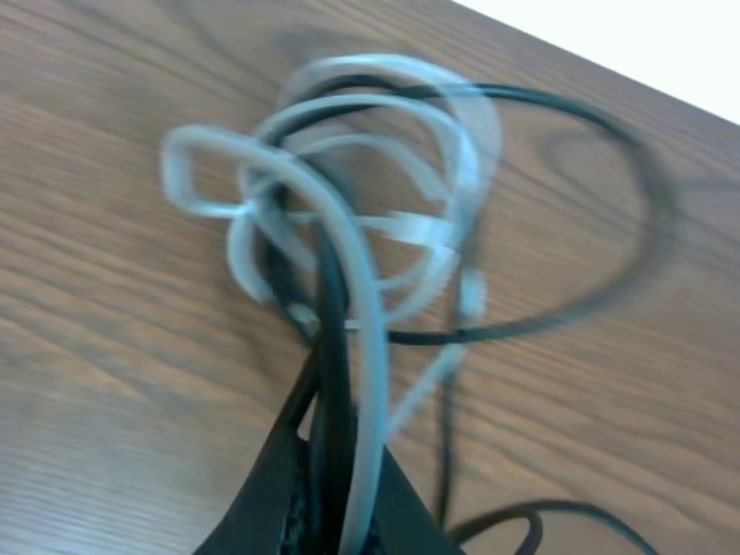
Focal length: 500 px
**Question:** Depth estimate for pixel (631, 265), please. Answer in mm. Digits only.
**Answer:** 393

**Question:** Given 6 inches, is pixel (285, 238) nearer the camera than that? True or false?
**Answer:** False

